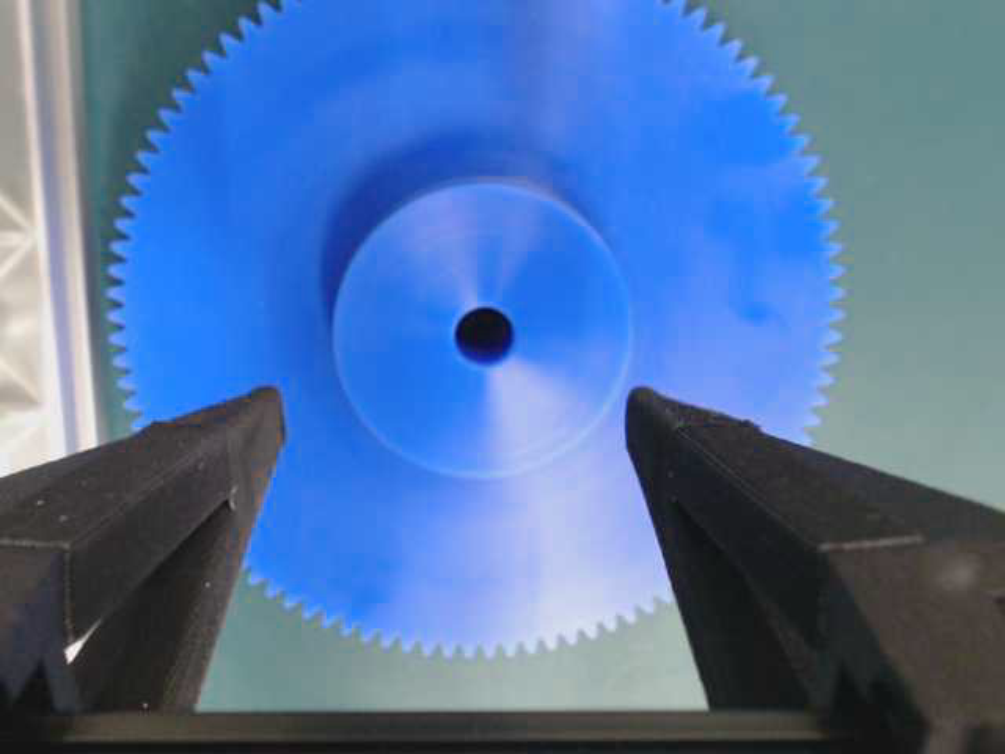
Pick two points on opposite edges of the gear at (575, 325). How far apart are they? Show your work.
Physical size: about 14.9 cm
Edge pixels: (123, 325), (829, 325)
Apparent size = 829 - 123 = 706 px
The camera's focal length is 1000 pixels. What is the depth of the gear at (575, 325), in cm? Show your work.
Distance = focal length * physical size / apparent size = 1000 * 14.9 / 706 = 21.1 cm
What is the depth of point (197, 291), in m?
0.206
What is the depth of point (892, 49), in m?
0.210
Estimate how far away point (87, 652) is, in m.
0.128
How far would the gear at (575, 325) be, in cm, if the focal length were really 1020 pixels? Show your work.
Distance = focal length * physical size / apparent size = 1020 * 14.9 / 706 = 21.5 cm
